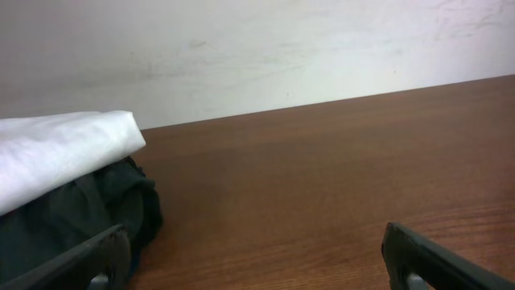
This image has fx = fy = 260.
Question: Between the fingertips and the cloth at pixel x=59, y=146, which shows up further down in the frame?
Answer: The fingertips are further down in the frame.

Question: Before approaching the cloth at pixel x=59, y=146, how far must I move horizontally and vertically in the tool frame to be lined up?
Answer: Move 167 mm left and 24 mm down.

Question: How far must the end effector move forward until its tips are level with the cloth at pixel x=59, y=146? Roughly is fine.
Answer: Roughly 124 mm.

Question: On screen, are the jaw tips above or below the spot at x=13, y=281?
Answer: The jaw tips appear above the spot at x=13, y=281 in the 2D image.

